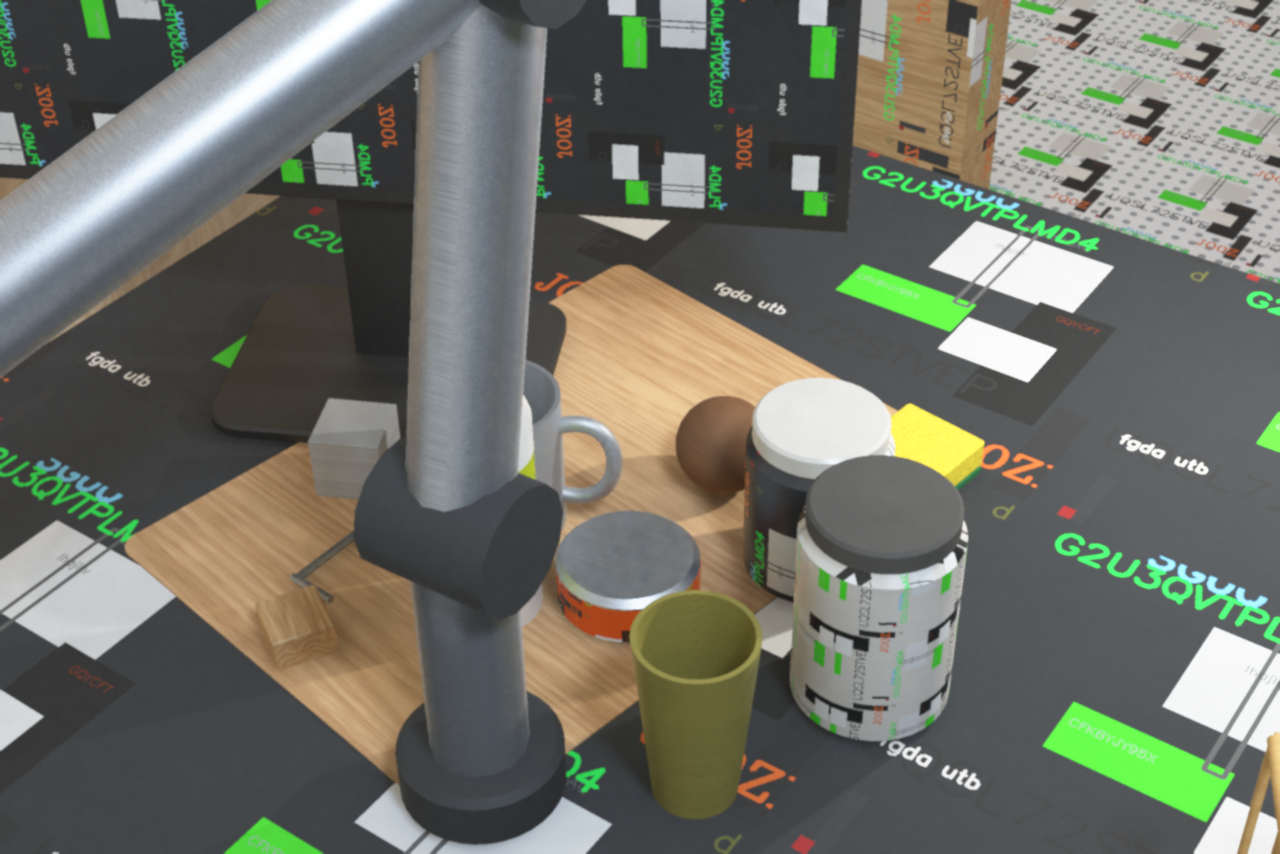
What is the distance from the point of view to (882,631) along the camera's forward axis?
97.9cm

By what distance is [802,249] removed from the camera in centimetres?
142.2

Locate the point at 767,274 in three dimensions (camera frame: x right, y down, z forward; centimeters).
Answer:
(9.4, -11.2, 139.7)

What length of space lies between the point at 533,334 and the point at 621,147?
20.0cm

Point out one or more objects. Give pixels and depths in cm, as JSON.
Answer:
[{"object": "cube", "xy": [350, 444], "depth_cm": 117.4}, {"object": "jar", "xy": [877, 597], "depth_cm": 96.5}]

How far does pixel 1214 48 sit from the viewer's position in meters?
3.336

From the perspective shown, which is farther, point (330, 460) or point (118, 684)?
point (330, 460)

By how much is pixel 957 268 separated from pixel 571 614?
1.523ft

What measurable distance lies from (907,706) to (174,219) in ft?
1.618

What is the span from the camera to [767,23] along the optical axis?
1101mm

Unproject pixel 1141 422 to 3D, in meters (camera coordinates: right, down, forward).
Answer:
(0.331, -0.003, 1.254)

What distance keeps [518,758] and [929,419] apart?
38.3 centimetres

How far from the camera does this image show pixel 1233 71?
3269 millimetres

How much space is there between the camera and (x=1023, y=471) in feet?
3.991

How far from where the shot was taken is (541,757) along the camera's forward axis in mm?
985

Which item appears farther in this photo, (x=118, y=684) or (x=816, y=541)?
(x=118, y=684)

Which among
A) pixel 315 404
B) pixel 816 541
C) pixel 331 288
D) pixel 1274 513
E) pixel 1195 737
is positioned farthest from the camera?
pixel 331 288

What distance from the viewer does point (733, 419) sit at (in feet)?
3.822
